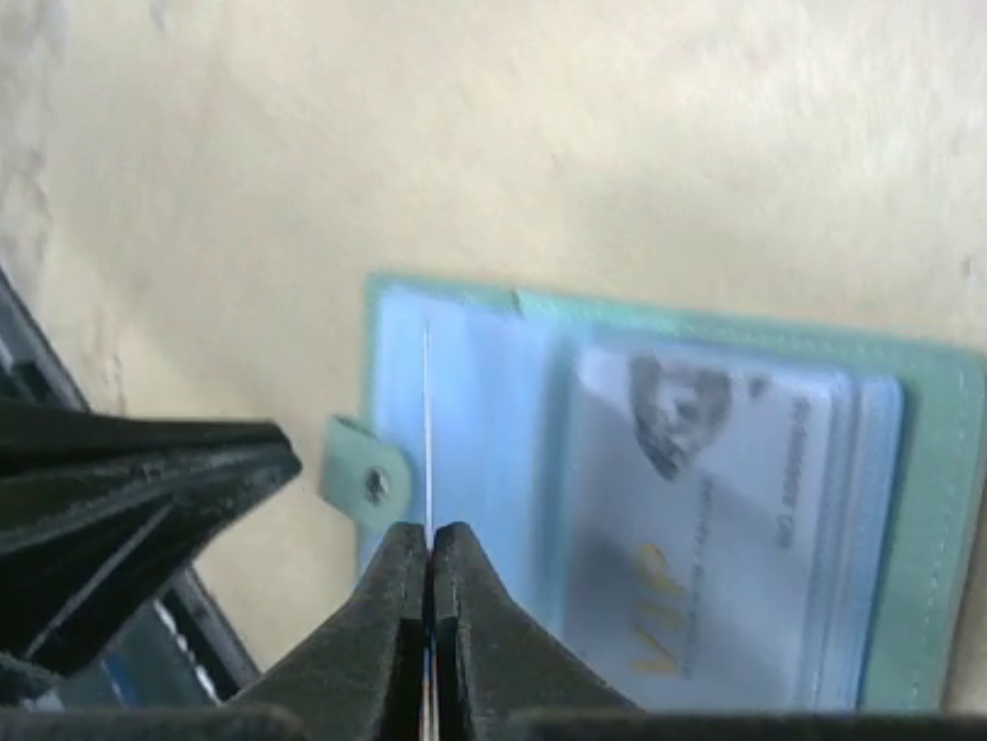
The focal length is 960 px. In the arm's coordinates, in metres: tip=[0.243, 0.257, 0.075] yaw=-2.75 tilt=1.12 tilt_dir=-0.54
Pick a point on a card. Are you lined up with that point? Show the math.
Card: at (700, 449)
Spot straight below the gripper: (645, 506)
Gap right in the image ≈ 0.013 m
Gap up in the image ≈ 0.012 m
Image right, in the arm's axes = (cos(yaw), sin(yaw)) = (cos(-2.75), sin(-2.75)) = (-0.924, -0.382)
Image up, in the arm's axes = (-sin(yaw), cos(yaw)) = (0.382, -0.924)
Move = gap right × image right + gap up × image up = 0.013 × (-0.924, -0.382) + 0.012 × (0.382, -0.924) = (-0.007, -0.016) m
Target = tip + move = (0.243, 0.257) + (-0.007, -0.016) = (0.236, 0.241) m
Length of the move = √((-0.007)² + (-0.016)²) = 0.017 m
Lined up (within 0.02 m)? 0.017 < 0.02, so yes
